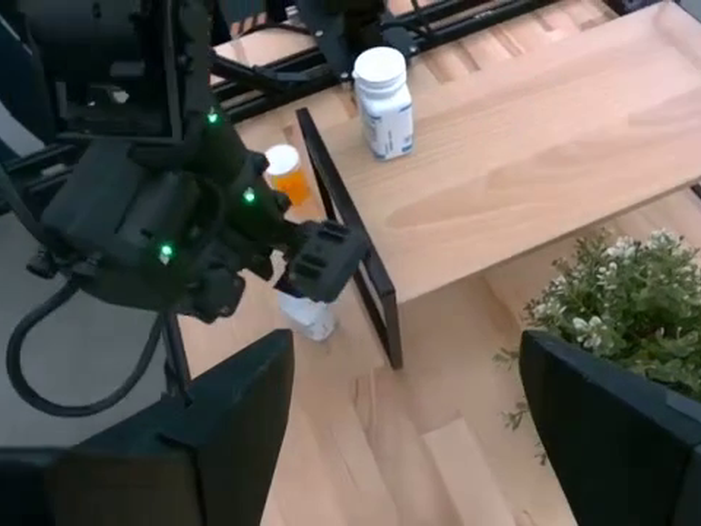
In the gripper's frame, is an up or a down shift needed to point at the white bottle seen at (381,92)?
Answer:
up
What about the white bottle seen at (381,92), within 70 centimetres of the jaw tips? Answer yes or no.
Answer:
yes
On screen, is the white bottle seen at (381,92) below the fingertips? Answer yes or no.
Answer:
no
